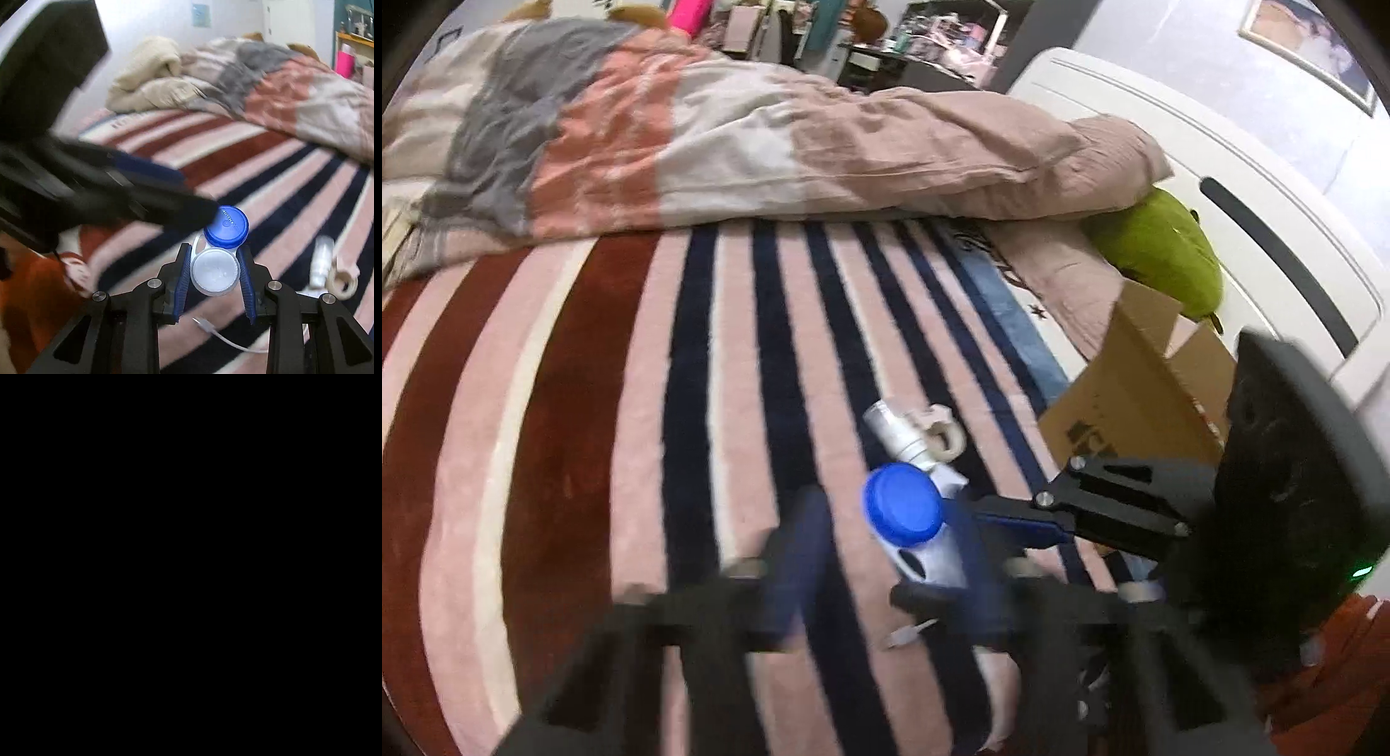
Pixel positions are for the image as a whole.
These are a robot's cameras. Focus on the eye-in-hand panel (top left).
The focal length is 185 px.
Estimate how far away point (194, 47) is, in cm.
56.0
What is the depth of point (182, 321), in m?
0.151
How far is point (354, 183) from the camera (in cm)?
27.8
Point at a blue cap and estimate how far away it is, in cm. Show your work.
Position in the image: (227, 228)
Edges: (216, 246), (241, 210)
Span in pixels = sqrt((241 - 216)**2 + (246 - 210)**2) = 44 px
Physical span ~ 2.8 cm
Depth = focal length * physical span / span in pixels = 185 * 2.8 / 44 = 11.8 cm
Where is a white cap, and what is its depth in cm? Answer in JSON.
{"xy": [215, 271], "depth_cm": 10.3}
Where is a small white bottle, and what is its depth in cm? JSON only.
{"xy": [321, 262], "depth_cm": 16.6}
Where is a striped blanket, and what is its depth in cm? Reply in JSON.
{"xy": [302, 214], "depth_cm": 23.4}
